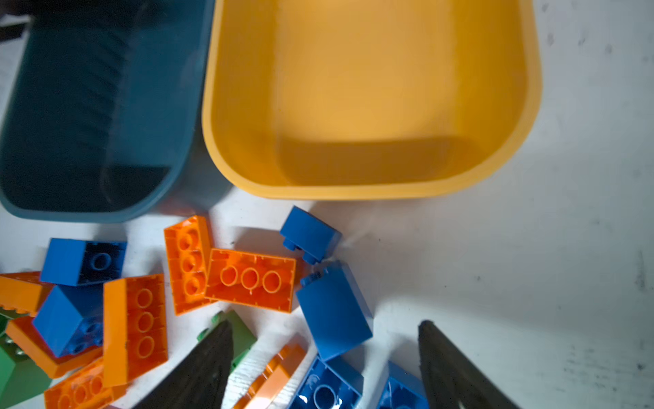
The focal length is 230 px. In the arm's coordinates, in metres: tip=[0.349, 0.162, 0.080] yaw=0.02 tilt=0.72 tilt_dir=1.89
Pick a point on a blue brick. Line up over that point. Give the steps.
Blue brick: pixel (334, 311)
Spot straight below the gripper: (340, 311)
Gap right in the image ~ -0.003 m
Gap up in the image ~ 0.000 m
Image right, in the arm's axes = (cos(yaw), sin(yaw)) = (cos(0.02), sin(0.02)) = (1.000, 0.020)
Image up, in the arm's axes = (-sin(yaw), cos(yaw)) = (-0.020, 1.000)
Move = gap right * image right + gap up * image up = -0.003 * (1.000, 0.020) + 0.000 * (-0.020, 1.000) = (-0.003, 0.000) m
Goal = tip + move = (0.349, 0.162) + (-0.003, 0.000) = (0.346, 0.162) m
Distance to move = sqrt((-0.003)**2 + 0.000**2) = 0.003 m
Lined up to begin with (within 0.02 m)? 0.003 < 0.02, so yes
